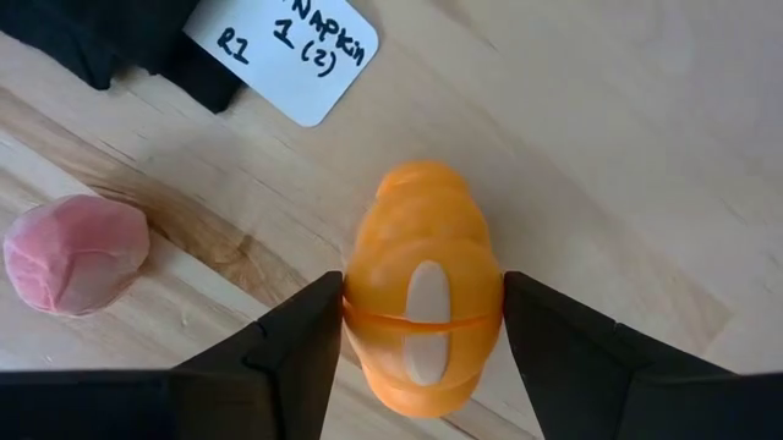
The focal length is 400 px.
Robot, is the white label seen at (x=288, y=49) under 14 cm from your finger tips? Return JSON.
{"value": true}
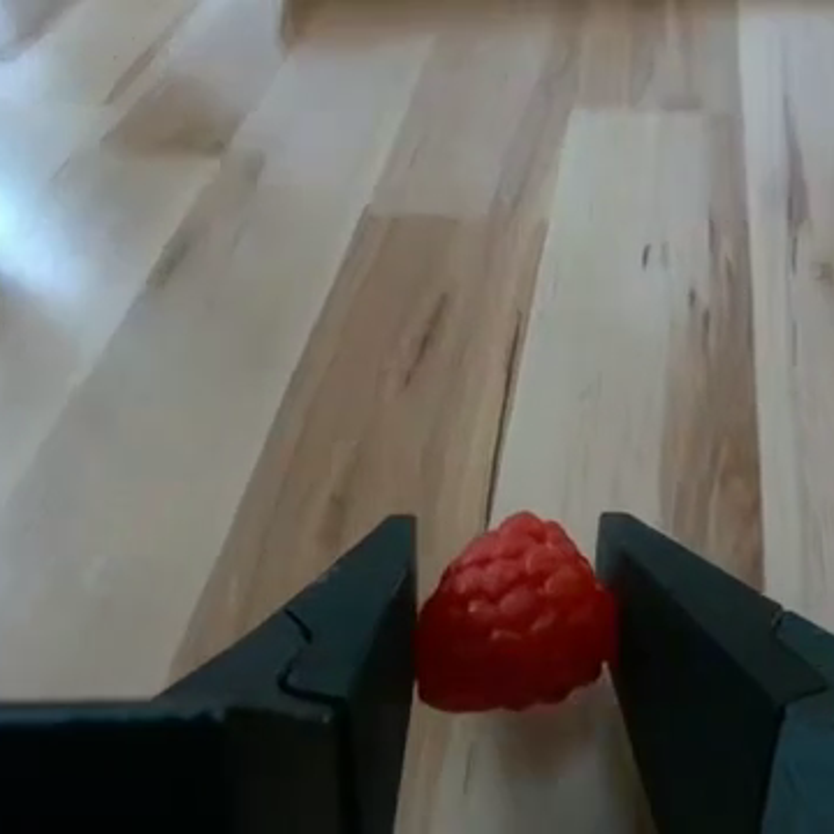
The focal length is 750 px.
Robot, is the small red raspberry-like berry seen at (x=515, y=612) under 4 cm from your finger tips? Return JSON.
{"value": true}
